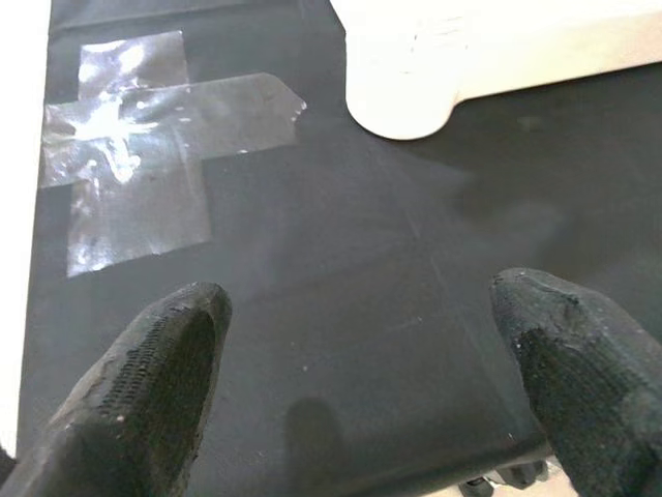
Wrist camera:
[request] Guess how far the point at (x=588, y=99) is from the lens. Measure in meters.
[reply] 0.253 metres
[request] Estimate how far from the lens the point at (x=359, y=81) is. Measure in meters.
[reply] 0.209 metres
[request] What distance is the point at (x=508, y=250) from the camera at? Measure in meters.
[reply] 0.201 metres
[request] How much extra distance from the camera does the point at (x=125, y=203) have compared with the point at (x=93, y=331)? Measure in meters.
[reply] 0.035 metres
[request] Kindly provide the distance between the point at (x=588, y=99) and the point at (x=93, y=331). Measure in meters.
[reply] 0.294 metres
[request] Tell me the distance from the viewpoint to the point at (x=545, y=244). Measure in meters.
[reply] 0.203 metres
